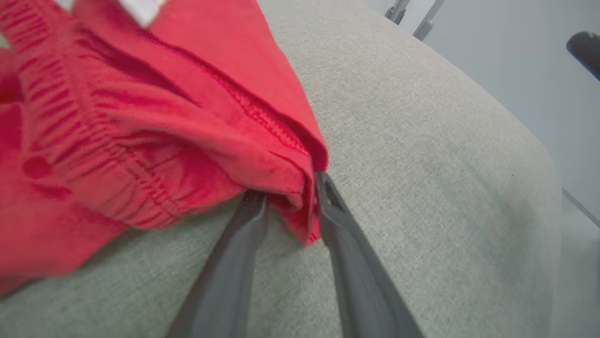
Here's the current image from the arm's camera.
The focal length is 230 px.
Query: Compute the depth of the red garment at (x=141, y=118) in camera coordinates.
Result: The distance from the camera to the red garment at (x=141, y=118) is 6.7 cm.
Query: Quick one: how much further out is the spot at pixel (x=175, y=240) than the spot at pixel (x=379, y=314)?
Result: Relative to the camera, the spot at pixel (x=175, y=240) is deeper than the spot at pixel (x=379, y=314) by 5.3 cm.
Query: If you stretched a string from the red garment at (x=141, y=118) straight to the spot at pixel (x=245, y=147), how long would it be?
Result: The red garment at (x=141, y=118) and the spot at pixel (x=245, y=147) sit about 3.2 cm from each other.
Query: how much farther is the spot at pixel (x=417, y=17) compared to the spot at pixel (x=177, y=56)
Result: In this image, the spot at pixel (x=417, y=17) is behind the spot at pixel (x=177, y=56) by roughly 94.4 cm.
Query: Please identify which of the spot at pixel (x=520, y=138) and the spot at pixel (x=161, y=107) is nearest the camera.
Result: Looking at the spot at pixel (x=520, y=138) and the spot at pixel (x=161, y=107), the camera sits closer to the spot at pixel (x=161, y=107).
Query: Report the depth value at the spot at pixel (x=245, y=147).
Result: By my estimate, the spot at pixel (x=245, y=147) is 7.8 cm from the camera.
